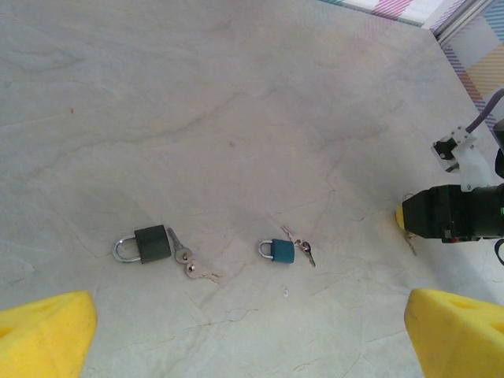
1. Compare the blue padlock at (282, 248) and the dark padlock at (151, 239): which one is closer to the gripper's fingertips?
The dark padlock.
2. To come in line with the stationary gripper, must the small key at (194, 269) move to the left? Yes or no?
No.
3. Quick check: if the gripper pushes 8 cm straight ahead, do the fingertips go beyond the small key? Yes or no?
No.
